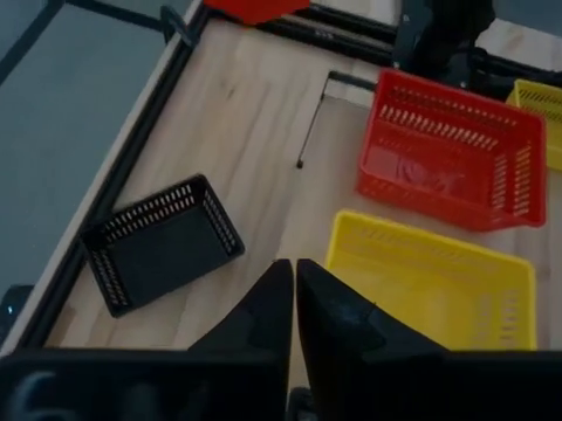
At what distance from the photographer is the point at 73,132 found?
4.606 feet

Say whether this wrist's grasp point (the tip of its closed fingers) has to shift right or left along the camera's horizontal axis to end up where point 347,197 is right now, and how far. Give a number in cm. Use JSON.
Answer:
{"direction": "right", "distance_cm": 5.5}

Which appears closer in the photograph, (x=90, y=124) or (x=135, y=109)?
(x=135, y=109)

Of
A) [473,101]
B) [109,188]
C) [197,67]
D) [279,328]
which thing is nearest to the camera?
[279,328]

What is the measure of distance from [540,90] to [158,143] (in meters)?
0.560

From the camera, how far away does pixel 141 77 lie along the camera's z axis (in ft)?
5.053

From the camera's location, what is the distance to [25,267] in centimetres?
118.1

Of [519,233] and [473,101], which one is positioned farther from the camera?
[519,233]

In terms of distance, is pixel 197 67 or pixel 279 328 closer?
pixel 279 328

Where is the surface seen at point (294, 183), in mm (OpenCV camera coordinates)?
(17, -37, 519)

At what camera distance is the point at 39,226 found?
4.067 feet

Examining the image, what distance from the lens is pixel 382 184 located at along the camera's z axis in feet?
1.037

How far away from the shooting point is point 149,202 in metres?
0.435

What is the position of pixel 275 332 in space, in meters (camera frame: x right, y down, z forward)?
(-0.001, 0.021, 0.064)

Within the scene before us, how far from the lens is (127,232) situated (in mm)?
454

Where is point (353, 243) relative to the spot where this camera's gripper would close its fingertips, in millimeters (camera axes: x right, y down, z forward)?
(53, 7, 203)

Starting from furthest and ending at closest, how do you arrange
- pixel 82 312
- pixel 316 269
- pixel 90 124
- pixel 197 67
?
pixel 90 124 > pixel 197 67 > pixel 82 312 > pixel 316 269

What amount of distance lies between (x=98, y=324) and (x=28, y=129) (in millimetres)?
1310

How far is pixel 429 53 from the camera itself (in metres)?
0.578

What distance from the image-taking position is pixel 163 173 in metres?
0.500

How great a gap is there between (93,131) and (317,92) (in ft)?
3.739

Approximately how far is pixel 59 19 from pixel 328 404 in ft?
6.740

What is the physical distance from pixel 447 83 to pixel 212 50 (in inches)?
14.54

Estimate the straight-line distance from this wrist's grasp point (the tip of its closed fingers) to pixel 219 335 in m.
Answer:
0.050

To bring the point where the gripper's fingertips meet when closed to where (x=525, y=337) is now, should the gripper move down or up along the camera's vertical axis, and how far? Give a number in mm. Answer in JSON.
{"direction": "down", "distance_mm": 71}

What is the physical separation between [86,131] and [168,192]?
1.184m

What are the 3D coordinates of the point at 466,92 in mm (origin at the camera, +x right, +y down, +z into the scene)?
(166, -106, 347)
